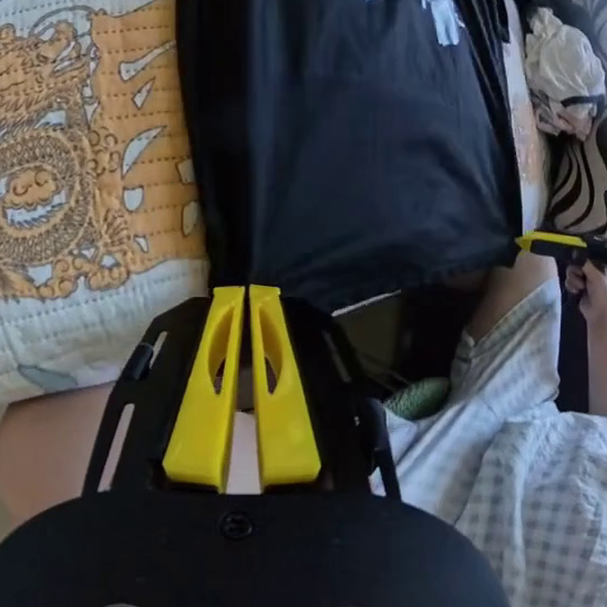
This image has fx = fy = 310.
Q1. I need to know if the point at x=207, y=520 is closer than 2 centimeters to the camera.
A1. No.

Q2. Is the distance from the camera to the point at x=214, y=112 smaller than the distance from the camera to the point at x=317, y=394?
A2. No.

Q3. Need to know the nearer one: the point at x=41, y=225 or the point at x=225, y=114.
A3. The closer one is the point at x=41, y=225.

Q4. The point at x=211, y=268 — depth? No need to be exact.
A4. Depth: 18 centimeters.

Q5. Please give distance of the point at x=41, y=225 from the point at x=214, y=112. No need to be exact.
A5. approx 11 centimeters

